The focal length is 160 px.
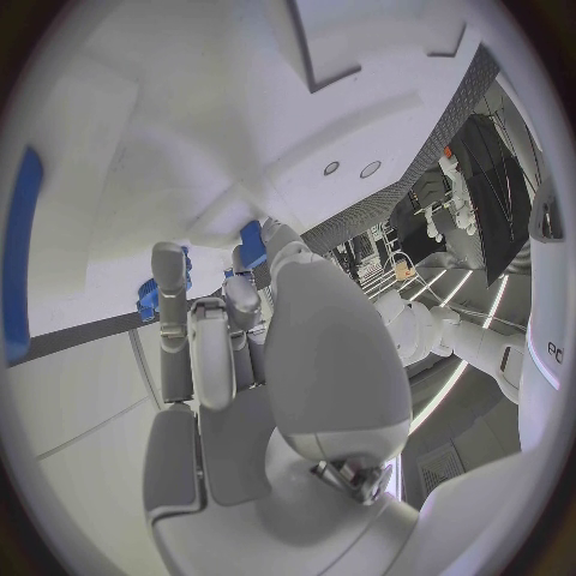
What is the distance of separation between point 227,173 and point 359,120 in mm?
81

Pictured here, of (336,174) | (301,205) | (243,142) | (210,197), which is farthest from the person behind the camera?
(301,205)

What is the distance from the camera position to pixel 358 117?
0.07 metres

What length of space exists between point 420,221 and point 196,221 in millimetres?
3176

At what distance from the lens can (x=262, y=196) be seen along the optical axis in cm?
10.9

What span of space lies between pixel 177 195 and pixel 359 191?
17.9cm

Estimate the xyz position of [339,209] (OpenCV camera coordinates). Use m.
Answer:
(0.075, -0.083, 0.196)

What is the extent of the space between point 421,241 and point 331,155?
10.422 feet

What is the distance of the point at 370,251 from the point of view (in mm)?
2503

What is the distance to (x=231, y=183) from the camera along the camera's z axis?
0.09 meters

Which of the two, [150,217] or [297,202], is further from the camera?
[297,202]

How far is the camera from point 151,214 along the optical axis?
2.78 inches

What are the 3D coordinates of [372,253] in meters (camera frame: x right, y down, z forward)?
(1.549, -0.469, 2.488)

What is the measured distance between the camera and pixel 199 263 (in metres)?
0.16

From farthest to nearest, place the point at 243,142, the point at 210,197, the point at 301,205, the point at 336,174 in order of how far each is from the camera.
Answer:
the point at 301,205 > the point at 336,174 > the point at 210,197 > the point at 243,142

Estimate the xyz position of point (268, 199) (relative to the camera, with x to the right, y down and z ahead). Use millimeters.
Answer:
(-11, -54, 116)

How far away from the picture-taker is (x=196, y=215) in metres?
0.10

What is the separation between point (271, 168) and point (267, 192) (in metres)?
0.02

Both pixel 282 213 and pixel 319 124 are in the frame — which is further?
pixel 282 213

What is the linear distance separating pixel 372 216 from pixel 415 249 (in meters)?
2.81

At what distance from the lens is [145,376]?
811mm

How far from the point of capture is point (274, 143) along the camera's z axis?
2.88 inches

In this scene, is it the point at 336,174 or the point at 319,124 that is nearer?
the point at 319,124
